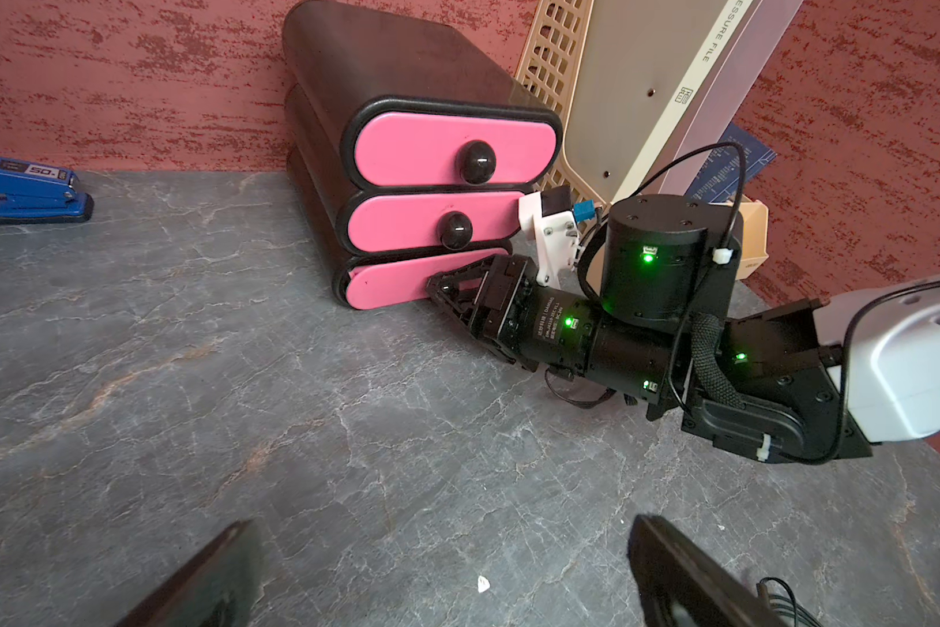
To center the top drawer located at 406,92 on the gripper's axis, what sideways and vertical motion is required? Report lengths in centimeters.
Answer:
2.6 left, 9.5 up
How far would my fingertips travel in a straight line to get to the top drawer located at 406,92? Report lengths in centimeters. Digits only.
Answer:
25.1
